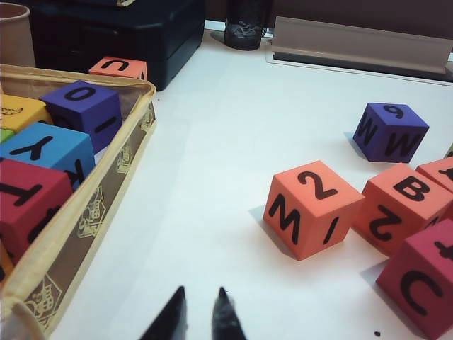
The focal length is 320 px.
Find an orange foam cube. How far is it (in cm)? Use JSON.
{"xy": [310, 200], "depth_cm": 23.4}
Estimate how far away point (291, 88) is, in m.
0.512
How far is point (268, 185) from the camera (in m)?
0.320
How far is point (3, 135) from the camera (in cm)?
25.6
